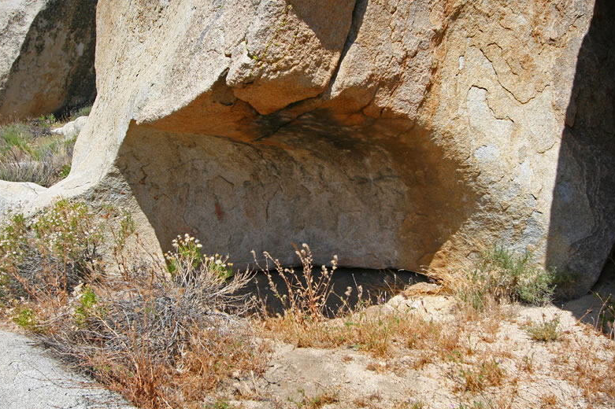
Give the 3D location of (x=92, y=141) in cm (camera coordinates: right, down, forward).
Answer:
(-220, -65, 500)

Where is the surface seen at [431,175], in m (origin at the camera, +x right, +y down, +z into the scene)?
(0.95, -0.22, 3.72)

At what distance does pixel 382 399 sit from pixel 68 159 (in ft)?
18.6

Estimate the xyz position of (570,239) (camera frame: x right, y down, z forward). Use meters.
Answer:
(1.83, 0.24, 3.42)

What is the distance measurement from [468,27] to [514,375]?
2.41 m

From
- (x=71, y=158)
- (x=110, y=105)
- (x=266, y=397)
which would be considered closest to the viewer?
(x=266, y=397)

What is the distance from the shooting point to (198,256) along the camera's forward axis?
3599mm

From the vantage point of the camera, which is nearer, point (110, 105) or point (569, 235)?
point (569, 235)

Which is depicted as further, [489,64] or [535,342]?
[489,64]

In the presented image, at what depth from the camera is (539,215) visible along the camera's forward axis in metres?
3.43

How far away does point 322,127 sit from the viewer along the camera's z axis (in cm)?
362

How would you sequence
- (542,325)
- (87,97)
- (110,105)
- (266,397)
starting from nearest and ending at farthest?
(266,397) → (542,325) → (110,105) → (87,97)

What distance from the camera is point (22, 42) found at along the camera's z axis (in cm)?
923

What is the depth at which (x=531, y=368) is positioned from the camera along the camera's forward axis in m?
2.56

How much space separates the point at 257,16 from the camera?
2.89 m

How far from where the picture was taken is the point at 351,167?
162 inches

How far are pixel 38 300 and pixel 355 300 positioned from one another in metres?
2.55

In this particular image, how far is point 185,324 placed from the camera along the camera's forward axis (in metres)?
2.85

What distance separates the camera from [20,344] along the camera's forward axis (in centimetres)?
280

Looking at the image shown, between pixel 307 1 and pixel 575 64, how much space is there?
2.04 meters

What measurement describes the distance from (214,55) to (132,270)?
1668mm

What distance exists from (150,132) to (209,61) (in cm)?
117

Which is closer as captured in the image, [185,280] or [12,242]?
[185,280]
